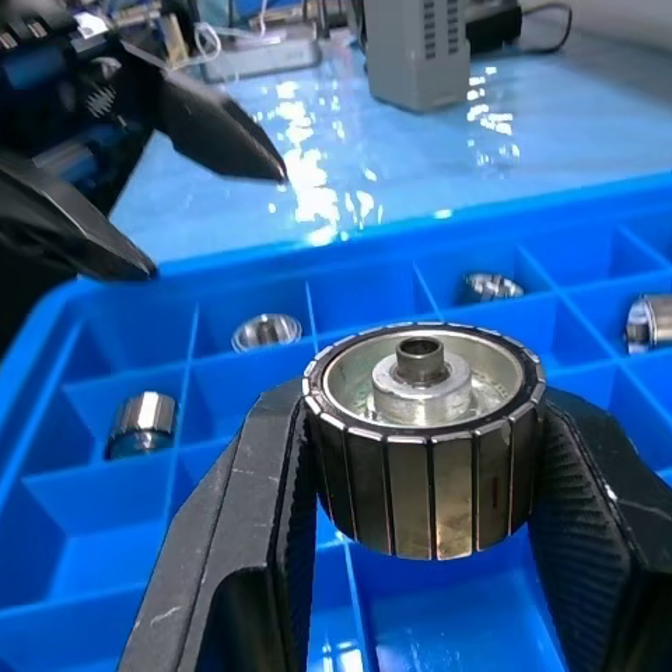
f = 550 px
How far should the jaws open to grab the ribbed metal roller near (423,419)?
1: 1.3 in
2: 1.9 in
3: 4.1 in
4: 2.8 in

1: 1.3 in

Checking: how far is the blue tray near (35,535) from my camera right now?
1: 15.3 in
2: 7.3 in
3: 3.5 in

2: 7.3 in

Let me check the distance from the blue tray near (35,535) to the ribbed metal roller near (423,419).
1: 11.3 in
2: 6.7 in

2: 6.7 in

